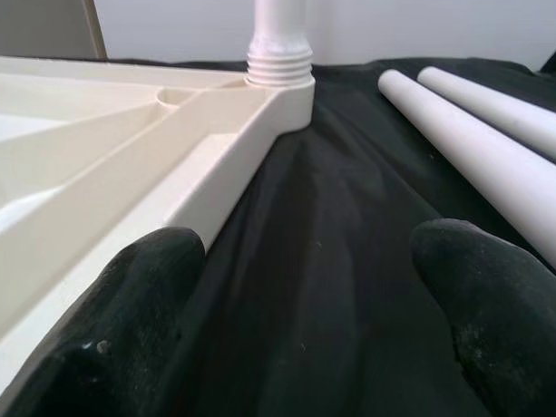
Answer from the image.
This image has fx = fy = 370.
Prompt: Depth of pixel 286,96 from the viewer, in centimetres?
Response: It's about 26.3 centimetres away.

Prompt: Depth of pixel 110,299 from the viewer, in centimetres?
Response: It's about 6.3 centimetres away.

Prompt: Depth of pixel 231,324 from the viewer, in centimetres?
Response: It's about 13.3 centimetres away.

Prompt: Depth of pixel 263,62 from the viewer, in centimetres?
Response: It's about 25.7 centimetres away.

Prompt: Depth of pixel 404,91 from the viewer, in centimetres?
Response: It's about 32.9 centimetres away.

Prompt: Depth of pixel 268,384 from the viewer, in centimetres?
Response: It's about 11.3 centimetres away.

